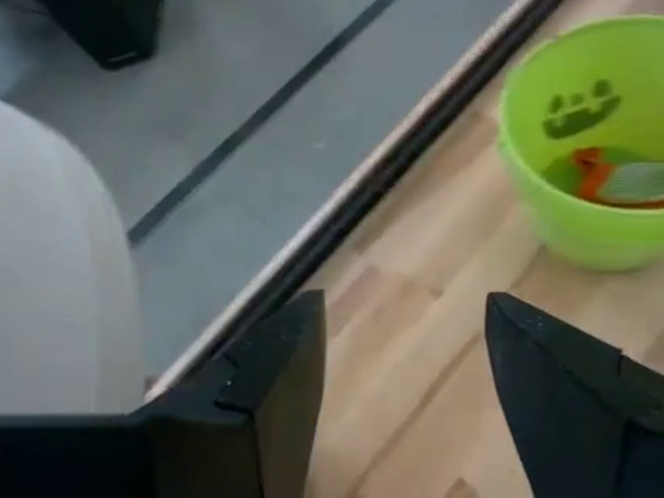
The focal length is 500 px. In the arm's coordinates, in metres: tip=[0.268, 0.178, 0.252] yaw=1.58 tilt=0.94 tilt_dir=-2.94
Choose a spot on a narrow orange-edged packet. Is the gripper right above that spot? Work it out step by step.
Narrow orange-edged packet: at (646, 185)
Where the gripper would land: (482, 462)
Gap right in the picture ≈ 0.136 m
Gap up in the picture ≈ 0.166 m
Picture right, in the arm's axes = (cos(yaw), sin(yaw)) = (cos(1.58), sin(1.58)) = (-0.009, 1.000)
Picture up, in the arm's axes = (-sin(yaw), cos(yaw)) = (-1.000, -0.009)
Move = gap right × picture right + gap up × picture up = 0.136 × (-0.009, 1.000) + 0.166 × (-1.000, -0.009) = (-0.167, 0.135) m
Goal = tip + move = (0.268, 0.178) + (-0.167, 0.135) = (0.101, 0.313) m
Length of the move = √((-0.167)² + 0.135²) = 0.215 m
Lined up (within 0.02 m)? 0.215 ≥ 0.02, so no
